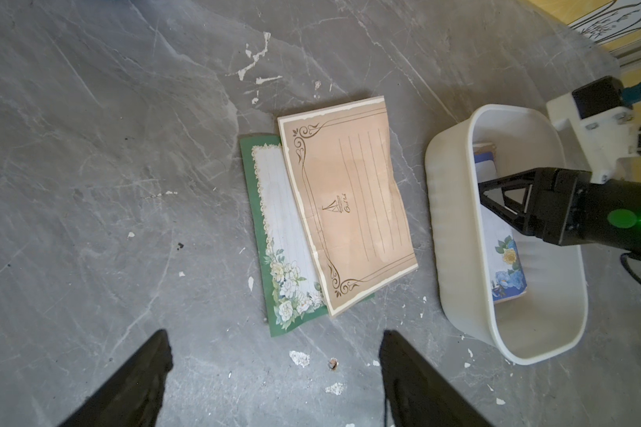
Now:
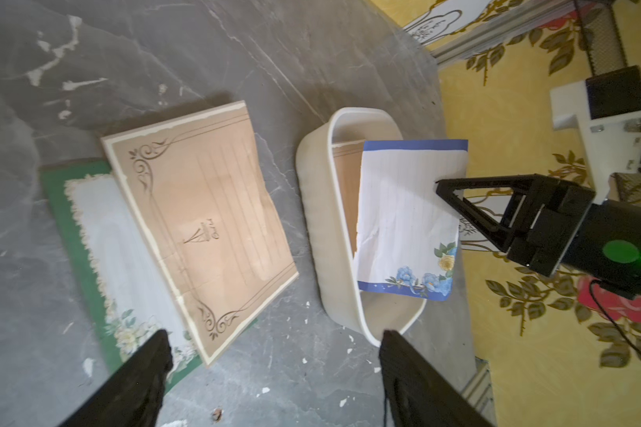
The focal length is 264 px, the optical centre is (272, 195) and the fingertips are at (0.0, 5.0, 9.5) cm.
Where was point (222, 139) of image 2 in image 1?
[361, 128]
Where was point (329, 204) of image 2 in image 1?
[463, 199]
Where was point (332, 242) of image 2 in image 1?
[461, 238]
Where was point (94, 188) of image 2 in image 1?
[268, 154]
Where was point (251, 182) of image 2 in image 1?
[382, 169]
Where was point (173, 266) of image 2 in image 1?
[313, 226]
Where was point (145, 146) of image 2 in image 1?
[304, 128]
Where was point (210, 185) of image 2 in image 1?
[347, 165]
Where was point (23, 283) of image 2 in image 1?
[222, 211]
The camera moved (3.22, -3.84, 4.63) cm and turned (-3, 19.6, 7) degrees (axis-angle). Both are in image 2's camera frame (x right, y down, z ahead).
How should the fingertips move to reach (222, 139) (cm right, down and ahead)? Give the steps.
Same point in image 1: (361, 128)
Lens distortion: small
With the camera's turn undone = (361, 128) rotated by (3, -19.6, -7) degrees = (259, 112)
Parallax in x = 259 - 222 = 37 px
Pixels from centre = 259 - 272 = -13 px
Depth = (focal length * move right - pixels from centre * move ahead) / parallax = (264 * 3.22 - (-13) * 4.63) / 37 = (850.08 - (-60.19)) / 37 = 910.27 / 37 = 24.6 cm
Right of the camera ~ -4.6 cm
Down from the camera ~ -4.9 cm
From the fingertips = (right, down, depth) - fingertips = (-4.6, -4.9, 24.6) - (0.0, 5.0, 9.5) = (-4.6, -9.9, 15.1) cm
Between the fingers? no
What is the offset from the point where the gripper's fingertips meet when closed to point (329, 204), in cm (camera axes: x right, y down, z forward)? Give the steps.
Same point in image 1: (463, 199)
Lens distortion: small
With the camera's turn undone = (463, 199) rotated by (3, -19.6, -7) degrees = (348, 171)
Parallax in y = 171 - 204 = -33 px
Pixels from centre = 171 - 195 = -24 px
Depth = (focal length * move down - pixels from centre * move ahead) / parallax = (264 * (-3.84) - (-24) * 4.63) / (-33) = (-1013.76 - (-111.12)) / (-33) = -902.64 / (-33) = 27.4 cm
Right of the camera = (x - centre x) * depth / focal length = (329 - 272) * 27.4 / 264 = 5.9 cm
Down from the camera = (y - centre y) * depth / focal length = (204 - 195) * 27.4 / 264 = 0.9 cm
From the fingertips = (right, down, depth) - fingertips = (5.9, 0.9, 27.4) - (0.0, 5.0, 9.5) = (5.9, -4.1, 17.9) cm
Between the fingers? no
